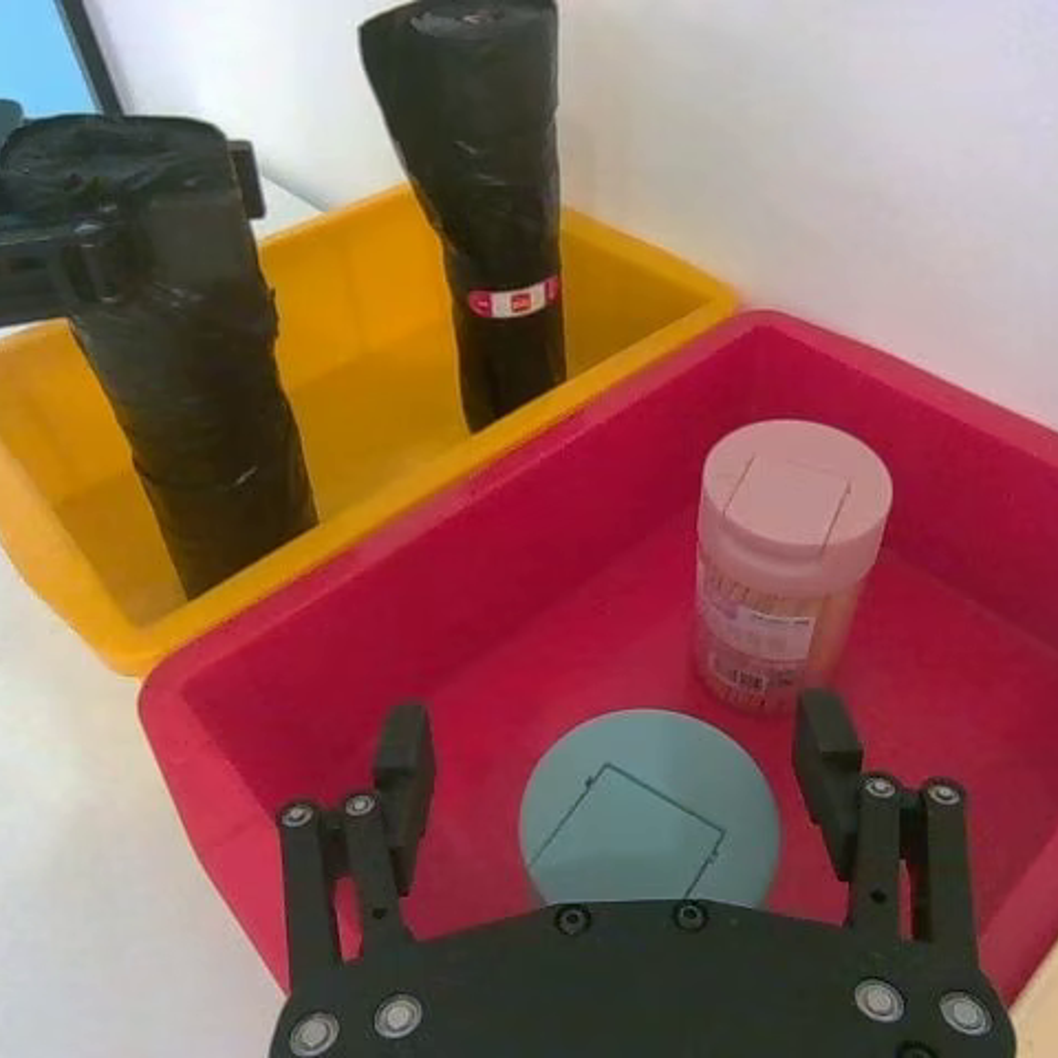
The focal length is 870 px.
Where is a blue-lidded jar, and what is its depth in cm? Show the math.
Pixel: (646, 825)
Edges: (521, 804), (776, 810)
Size in the image = √((776 − 521)² + (810 − 804)²) = 255 px
True size ≈ 4.8 cm
Depth = focal length × true size ÷ size in the image = 870 × 4.8 ÷ 255 = 16.4 cm
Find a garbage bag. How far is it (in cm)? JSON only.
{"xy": [181, 373], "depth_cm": 21.9}
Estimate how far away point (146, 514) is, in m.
0.335
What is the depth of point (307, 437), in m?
0.371
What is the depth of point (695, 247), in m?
0.331
